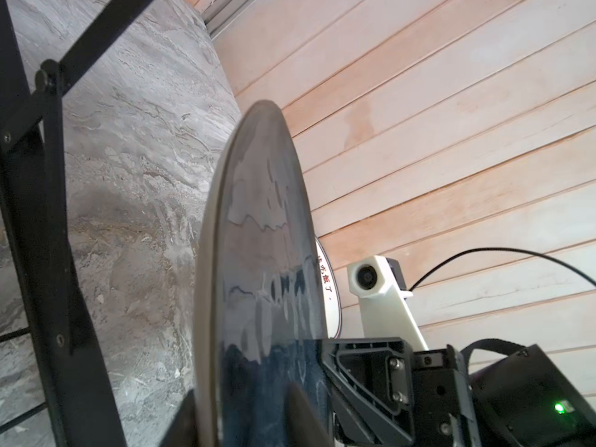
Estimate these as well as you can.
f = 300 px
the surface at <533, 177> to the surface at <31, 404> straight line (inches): 24.7
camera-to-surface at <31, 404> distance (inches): 5.5
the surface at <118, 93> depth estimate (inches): 10.9
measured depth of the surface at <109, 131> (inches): 9.9
